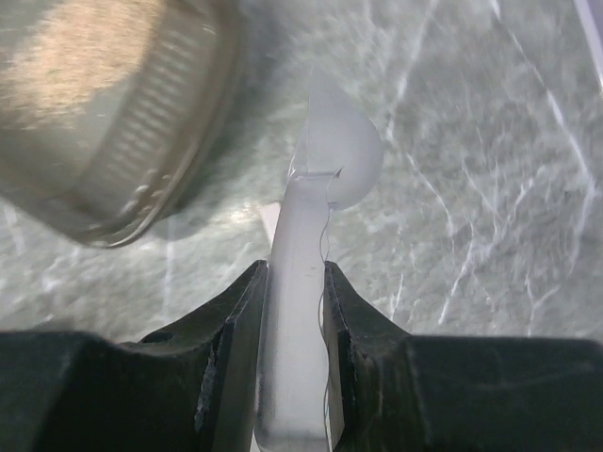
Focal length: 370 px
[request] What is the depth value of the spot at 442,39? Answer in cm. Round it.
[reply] 34cm, roughly.
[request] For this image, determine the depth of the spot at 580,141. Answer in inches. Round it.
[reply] 13in or so.
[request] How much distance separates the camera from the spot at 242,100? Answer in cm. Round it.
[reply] That's 36cm.
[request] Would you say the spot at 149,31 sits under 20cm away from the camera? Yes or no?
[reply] no
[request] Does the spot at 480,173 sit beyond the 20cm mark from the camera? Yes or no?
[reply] yes
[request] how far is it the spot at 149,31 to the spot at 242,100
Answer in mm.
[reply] I'd say 119mm.
